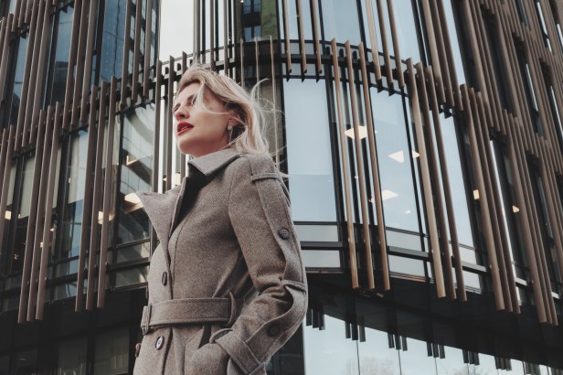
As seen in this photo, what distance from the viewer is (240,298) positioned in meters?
2.40

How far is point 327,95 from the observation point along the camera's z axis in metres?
13.1

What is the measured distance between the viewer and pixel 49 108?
575 inches

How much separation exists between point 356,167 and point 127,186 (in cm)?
419

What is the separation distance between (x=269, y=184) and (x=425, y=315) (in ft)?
41.0

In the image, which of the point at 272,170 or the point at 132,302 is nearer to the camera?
the point at 272,170

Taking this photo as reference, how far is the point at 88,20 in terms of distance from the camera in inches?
592

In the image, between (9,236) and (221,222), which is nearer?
(221,222)

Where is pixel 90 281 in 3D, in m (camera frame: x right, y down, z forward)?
(-3.31, 1.63, 12.15)

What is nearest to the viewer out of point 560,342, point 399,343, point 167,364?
point 167,364

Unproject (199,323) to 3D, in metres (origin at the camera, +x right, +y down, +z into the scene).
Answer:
(-0.26, 0.42, 2.24)

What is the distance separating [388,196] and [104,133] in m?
5.53

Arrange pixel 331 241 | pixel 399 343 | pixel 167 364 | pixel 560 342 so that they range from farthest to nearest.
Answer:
1. pixel 560 342
2. pixel 399 343
3. pixel 331 241
4. pixel 167 364

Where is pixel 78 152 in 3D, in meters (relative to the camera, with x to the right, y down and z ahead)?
(-4.11, -0.70, 13.95)

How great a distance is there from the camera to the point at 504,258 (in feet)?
43.5

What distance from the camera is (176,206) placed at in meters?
2.49

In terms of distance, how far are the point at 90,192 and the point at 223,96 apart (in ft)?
36.0

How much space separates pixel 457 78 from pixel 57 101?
8.34m

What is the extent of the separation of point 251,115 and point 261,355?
961 mm

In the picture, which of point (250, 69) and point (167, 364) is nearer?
point (167, 364)

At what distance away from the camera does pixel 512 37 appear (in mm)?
18211

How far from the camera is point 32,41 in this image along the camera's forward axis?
1590 cm

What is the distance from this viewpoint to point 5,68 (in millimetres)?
16467
